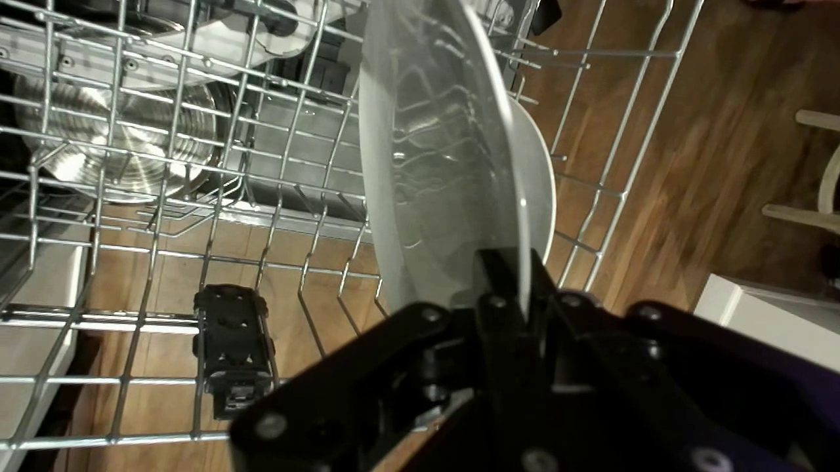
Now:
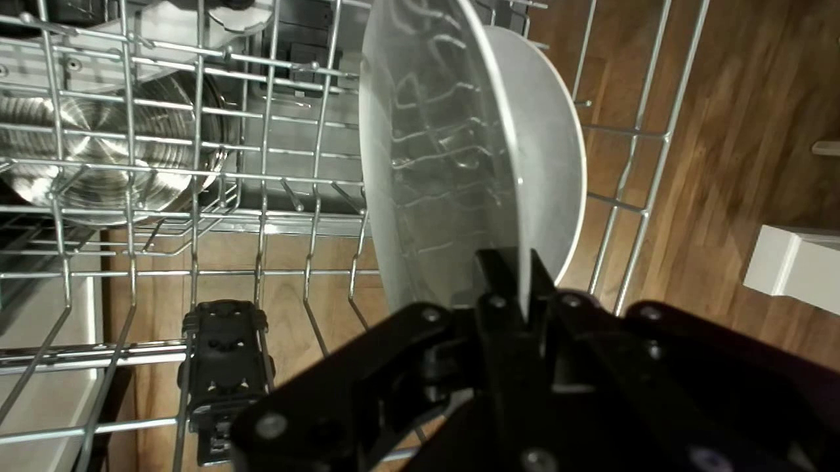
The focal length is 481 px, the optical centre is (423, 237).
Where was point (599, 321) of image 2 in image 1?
on the gripper
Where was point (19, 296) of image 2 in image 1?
[22, 257]
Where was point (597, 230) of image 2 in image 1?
[559, 262]
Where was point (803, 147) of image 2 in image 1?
[754, 206]
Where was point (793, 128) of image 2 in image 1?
[747, 189]
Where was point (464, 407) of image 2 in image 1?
on the gripper
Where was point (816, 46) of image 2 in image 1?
[775, 118]
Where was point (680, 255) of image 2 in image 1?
[634, 292]
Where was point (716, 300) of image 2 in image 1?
hidden
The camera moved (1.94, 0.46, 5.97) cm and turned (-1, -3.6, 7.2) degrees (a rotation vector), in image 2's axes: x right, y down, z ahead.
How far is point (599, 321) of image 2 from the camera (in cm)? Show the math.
Same point in image 1: it moves with the camera, so can't triangulate
Estimated depth: about 12.0 cm
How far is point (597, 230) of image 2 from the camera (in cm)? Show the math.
Same point in image 1: (559, 262)
Lens distortion: small
With the camera's turn undone = (559, 262) rotated by (1, 3.6, -7.2) degrees = (594, 235)
Disparity in y = 235 - 230 = 5 px, too small to triangulate
Estimated depth: about 129.9 cm
